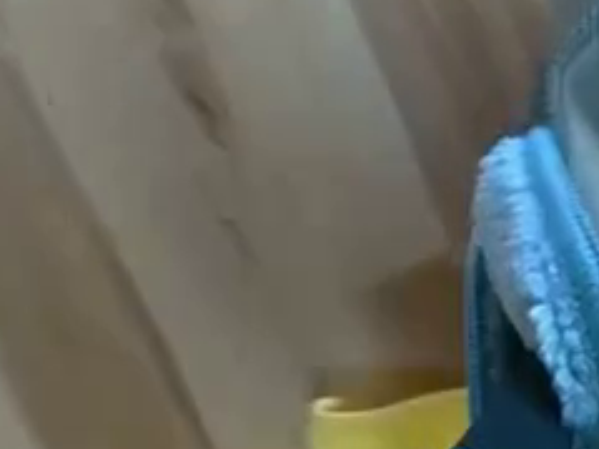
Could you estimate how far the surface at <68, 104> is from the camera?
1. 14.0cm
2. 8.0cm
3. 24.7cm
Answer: 3. 24.7cm
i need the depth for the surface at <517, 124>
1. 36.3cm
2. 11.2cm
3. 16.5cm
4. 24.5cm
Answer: 4. 24.5cm
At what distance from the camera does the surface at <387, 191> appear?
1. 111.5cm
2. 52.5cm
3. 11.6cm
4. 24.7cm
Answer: 4. 24.7cm
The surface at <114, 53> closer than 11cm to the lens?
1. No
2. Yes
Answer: 1. No
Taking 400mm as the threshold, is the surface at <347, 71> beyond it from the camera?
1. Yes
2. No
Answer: 2. No
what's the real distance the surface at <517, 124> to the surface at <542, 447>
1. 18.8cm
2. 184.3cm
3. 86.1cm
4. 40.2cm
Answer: 1. 18.8cm
